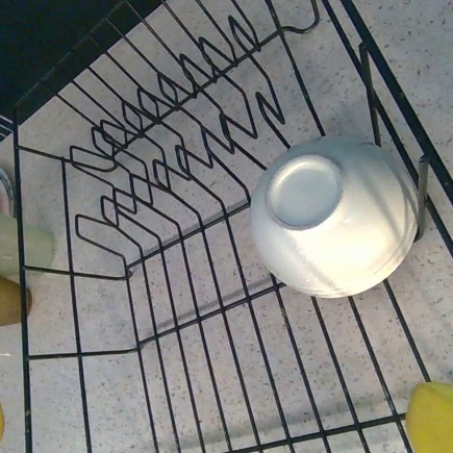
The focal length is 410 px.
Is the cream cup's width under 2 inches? no
